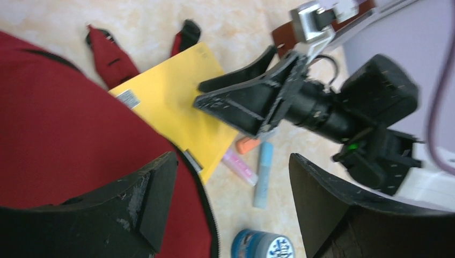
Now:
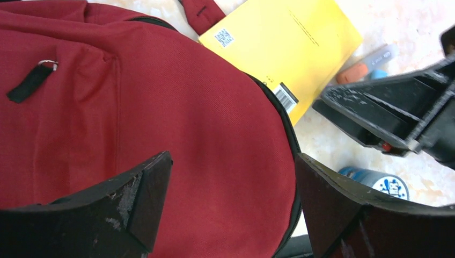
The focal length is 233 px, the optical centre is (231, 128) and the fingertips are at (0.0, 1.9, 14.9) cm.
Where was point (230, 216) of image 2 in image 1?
out of view
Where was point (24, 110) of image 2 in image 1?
out of view
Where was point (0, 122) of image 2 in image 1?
out of view
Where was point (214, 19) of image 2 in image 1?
[128, 74]
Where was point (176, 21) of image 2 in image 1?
[83, 65]
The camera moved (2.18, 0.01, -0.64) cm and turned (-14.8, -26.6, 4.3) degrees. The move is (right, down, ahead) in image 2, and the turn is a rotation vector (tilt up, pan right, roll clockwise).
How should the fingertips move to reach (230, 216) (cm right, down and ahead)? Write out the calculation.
In image 1: out of view, so can't triangulate
Depth ≈ 21.1 cm
Right of the camera = (x - centre x) · depth / focal length = (230 - 231) · 21.1 / 233 = -0.1 cm
Down from the camera = (y - centre y) · depth / focal length = (216 - 128) · 21.1 / 233 = 8.0 cm
From the fingertips = (right, down, depth) - fingertips = (-0.1, 8.0, 21.1) - (0.0, 1.9, 14.9) = (-0.1, 6.1, 6.2) cm
Between the fingers? no
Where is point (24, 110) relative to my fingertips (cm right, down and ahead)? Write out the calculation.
In image 1: out of view, so can't triangulate
Depth ≈ 22.0 cm
Right of the camera ≈ -19.8 cm
Down from the camera ≈ -1.7 cm
From the fingertips = (right, down, depth) - fingertips = (-19.8, -1.7, 22.0) - (0.0, 1.9, 14.9) = (-19.8, -3.6, 7.1) cm
Between the fingers? no
